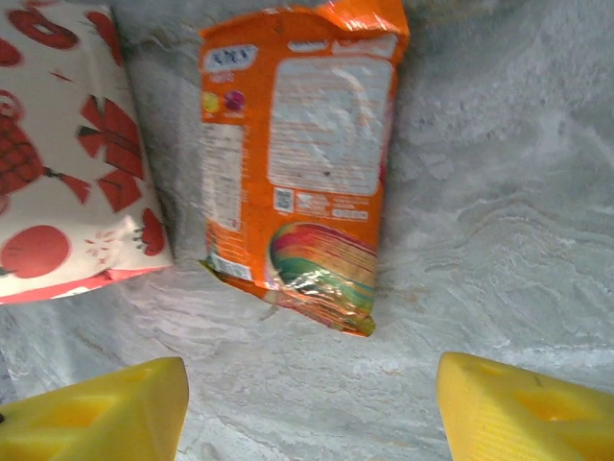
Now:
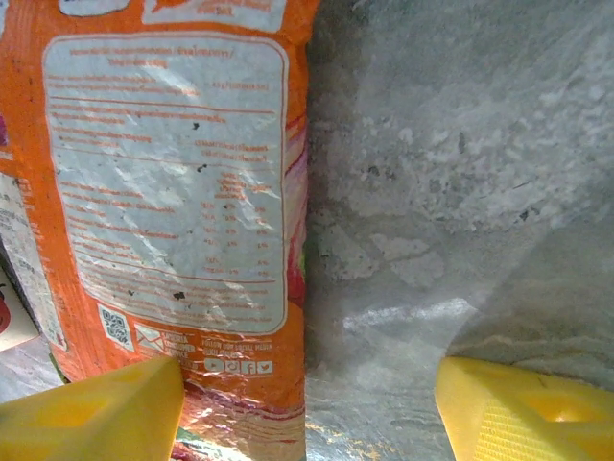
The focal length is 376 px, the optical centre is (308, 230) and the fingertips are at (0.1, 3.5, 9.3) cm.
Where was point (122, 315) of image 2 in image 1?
[291, 190]
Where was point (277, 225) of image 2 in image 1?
[379, 138]
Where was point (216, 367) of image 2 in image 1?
[338, 214]
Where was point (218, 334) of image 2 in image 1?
[343, 195]
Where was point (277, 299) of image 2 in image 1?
[374, 176]
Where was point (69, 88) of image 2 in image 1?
[291, 79]
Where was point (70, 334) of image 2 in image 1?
[244, 216]
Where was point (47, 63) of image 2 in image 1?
[280, 70]
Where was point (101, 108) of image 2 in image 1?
[306, 86]
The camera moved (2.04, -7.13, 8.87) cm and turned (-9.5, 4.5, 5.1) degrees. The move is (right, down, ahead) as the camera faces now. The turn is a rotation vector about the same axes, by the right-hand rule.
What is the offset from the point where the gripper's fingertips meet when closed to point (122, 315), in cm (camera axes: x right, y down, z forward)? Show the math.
Match in image 1: (291, 190)
Lens distortion: small
Corrected for the turn = (291, 190) rotated by (9.5, -4.5, -5.1) degrees = (254, 128)
Parallax in y = 128 - 315 = -187 px
Pixels from centre = 128 - 230 = -102 px
Depth = (focal length * move down - pixels from centre * move ahead) / parallax = (376 * (-7.13) - (-102) * 8.87) / (-187) = (-2680.88 - (-904.74)) / (-187) = -1776.14 / (-187) = 9.5 cm
Right of the camera = (x - centre x) * depth / focal length = (122 - 308) * 9.5 / 376 = -4.7 cm
Down from the camera = (y - centre y) * depth / focal length = (315 - 230) * 9.5 / 376 = 2.1 cm
Offset = (right, down, depth) - fingertips = (-4.7, 2.1, 9.5) - (0.1, 3.5, 9.3) = (-4.8, -1.4, 0.2) cm
Between the fingers? maybe
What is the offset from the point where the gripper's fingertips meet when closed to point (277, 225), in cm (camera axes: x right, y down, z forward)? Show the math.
Match in image 1: (379, 138)
Lens distortion: small
Corrected for the turn = (379, 138) rotated by (9.5, -4.5, -5.1) degrees = (340, 65)
Parallax in y = 65 - 225 = -160 px
Pixels from centre = 65 - 230 = -165 px
Depth = (focal length * move down - pixels from centre * move ahead) / parallax = (376 * (-7.13) - (-165) * 8.87) / (-160) = (-2680.88 - (-1463.55)) / (-160) = -1217.33 / (-160) = 7.6 cm
Right of the camera = (x - centre x) * depth / focal length = (277 - 308) * 7.6 / 376 = -0.6 cm
Down from the camera = (y - centre y) * depth / focal length = (225 - 230) * 7.6 / 376 = -0.1 cm
Offset = (right, down, depth) - fingertips = (-0.6, -0.1, 7.6) - (0.1, 3.5, 9.3) = (-0.7, -3.6, -1.7) cm
Between the fingers? no
